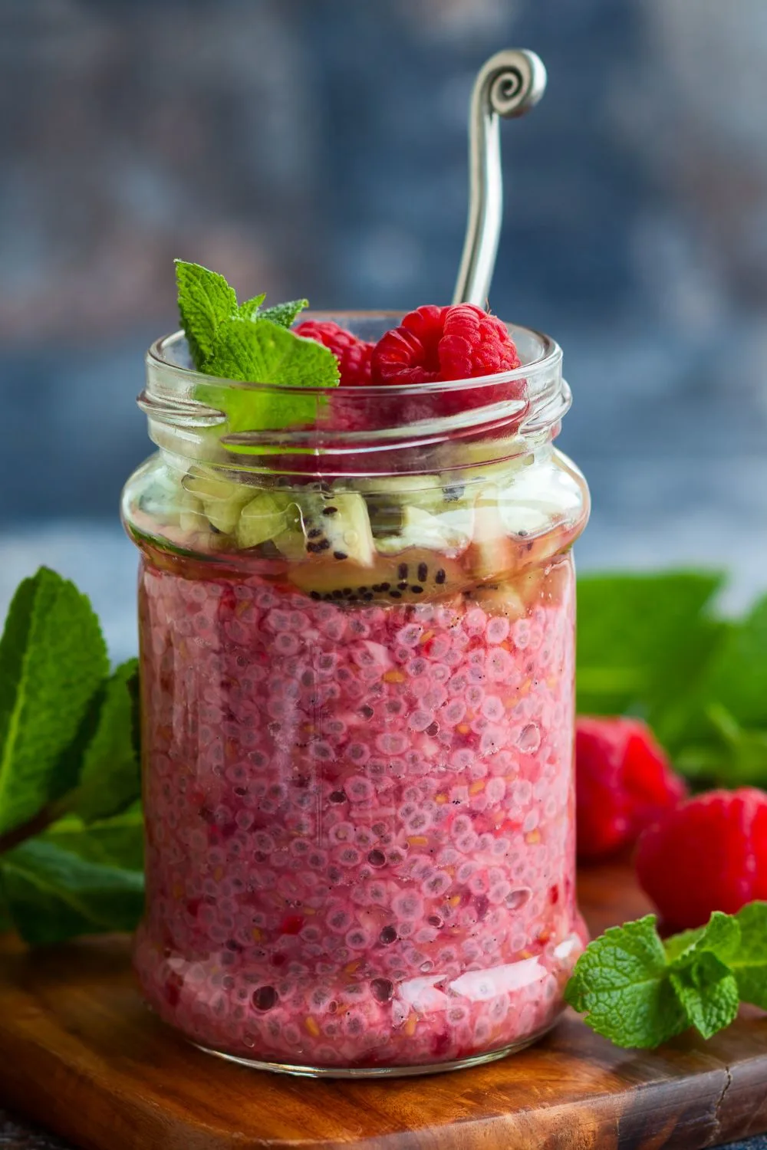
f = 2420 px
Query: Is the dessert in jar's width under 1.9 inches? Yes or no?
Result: no
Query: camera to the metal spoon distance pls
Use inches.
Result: Looking through the camera, the metal spoon is about 16.0 inches away.
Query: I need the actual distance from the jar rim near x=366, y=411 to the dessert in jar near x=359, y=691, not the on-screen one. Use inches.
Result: The 3D distance between the jar rim near x=366, y=411 and the dessert in jar near x=359, y=691 comes to 1.6 inches.
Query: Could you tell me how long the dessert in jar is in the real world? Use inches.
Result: A ruler laid along the dessert in jar would read about 4.5 inches.
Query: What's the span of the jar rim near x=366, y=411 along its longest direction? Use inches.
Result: The maximum extent of the jar rim near x=366, y=411 is roughly 2.5 inches.
